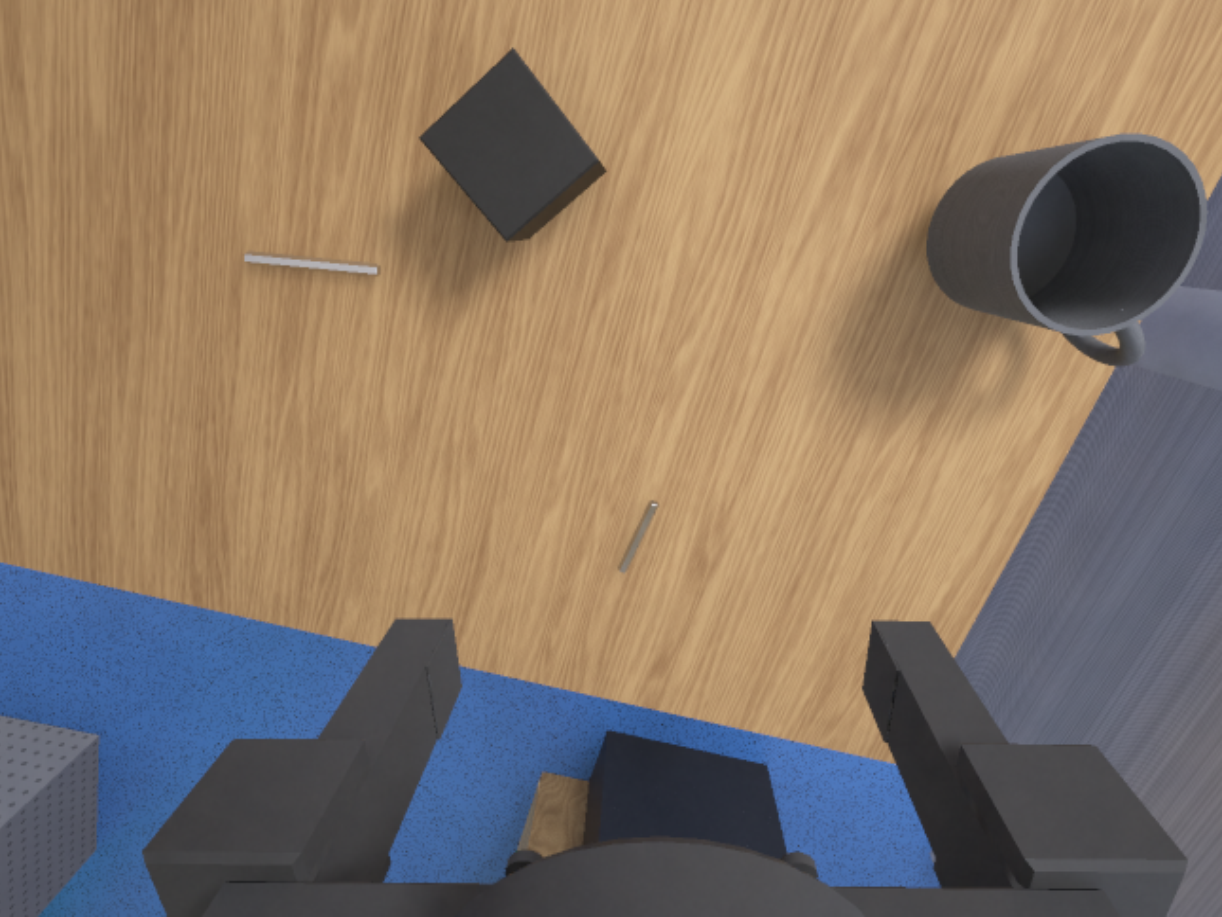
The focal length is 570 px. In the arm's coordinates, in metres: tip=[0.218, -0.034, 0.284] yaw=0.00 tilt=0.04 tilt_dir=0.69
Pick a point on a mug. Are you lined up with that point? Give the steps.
Mug: at (1073, 237)
Where the gripper would land: (651, 390)
Gap right in the picture ≈ 0.243 m
Gap up in the picture ≈ 0.090 m
Picture right, in the arm's axes = (cos(yaw), sin(yaw)) = (cos(0.00), sin(0.00)) = (1.000, 0.000)
Picture up, in the arm's axes = (-sin(yaw), cos(yaw)) = (0.000, 1.000)
Move = gap right × picture right + gap up × picture up = 0.243 × (1.000, 0.000) + 0.090 × (0.000, 1.000) = (0.243, 0.090) m
New position = tip + move = (0.218, -0.034) + (0.243, 0.090) = (0.461, 0.056) m
Length of the move = √(0.243² + 0.090²) = 0.259 m
Lined up (within 0.02 m)? 0.259 ≥ 0.02, so no
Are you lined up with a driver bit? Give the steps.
Driver bit: at (637, 535)
Where the gripper would land: (651, 390)
Gap right in the picture ≈ -0.010 m
Gap up in the picture ≈ -0.098 m
Picture right, in the arm's axes = (cos(yaw), sin(yaw)) = (cos(0.00), sin(0.00)) = (1.000, 0.000)
Picture up, in the arm's axes = (-sin(yaw), cos(yaw)) = (0.000, 1.000)
Move = gap right × picture right + gap up × picture up = -0.010 × (1.000, 0.000) + (-0.098) × (0.000, 1.000) = (-0.010, -0.098) m
New position = tip + move = (0.218, -0.034) + (-0.010, -0.098) = (0.208, -0.132) m
Length of the move = √((-0.010)² + (-0.098)²) = 0.099 m
Lined up (within 0.02 m)? 0.099 ≥ 0.02, so no
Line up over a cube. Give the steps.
Cube: at (512, 150)
Where the gripper would land: (651, 390)
Gap right in the picture ≈ -0.063 m
Gap up in the picture ≈ 0.131 m
Picture right, in the arm's axes = (cos(yaw), sin(yaw)) = (cos(0.00), sin(0.00)) = (1.000, 0.000)
Picture up, in the arm's axes = (-sin(yaw), cos(yaw)) = (0.000, 1.000)
Move = gap right × picture right + gap up × picture up = -0.063 × (1.000, 0.000) + 0.131 × (0.000, 1.000) = (-0.063, 0.131) m
New position = tip + move = (0.218, -0.034) + (-0.063, 0.131) = (0.155, 0.097) m
Length of the move = √((-0.063)² + 0.131²) = 0.145 m
Lined up already (within 0.02 m)? 0.145 ≥ 0.02, so no
